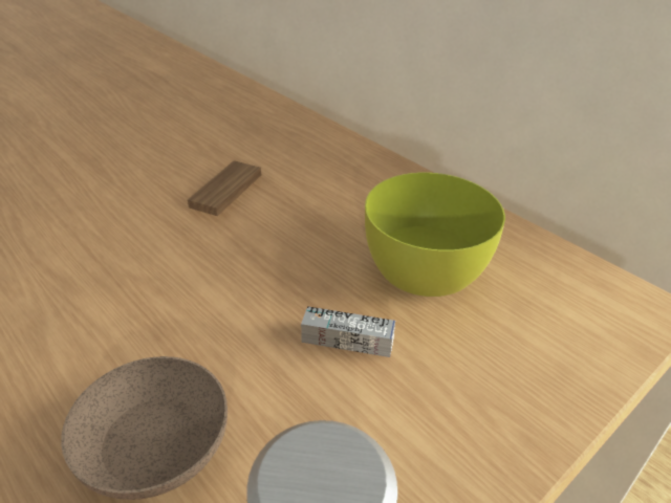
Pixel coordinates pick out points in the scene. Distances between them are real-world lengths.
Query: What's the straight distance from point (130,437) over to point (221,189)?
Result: ~0.282 m
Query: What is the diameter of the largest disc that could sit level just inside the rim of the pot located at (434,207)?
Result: ~0.110 m
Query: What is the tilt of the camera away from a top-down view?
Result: ~52°
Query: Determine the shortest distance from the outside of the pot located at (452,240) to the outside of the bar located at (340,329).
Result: ~0.043 m
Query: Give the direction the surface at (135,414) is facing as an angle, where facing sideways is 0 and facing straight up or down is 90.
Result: ~90°
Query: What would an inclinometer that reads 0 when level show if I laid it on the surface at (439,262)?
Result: ~87°
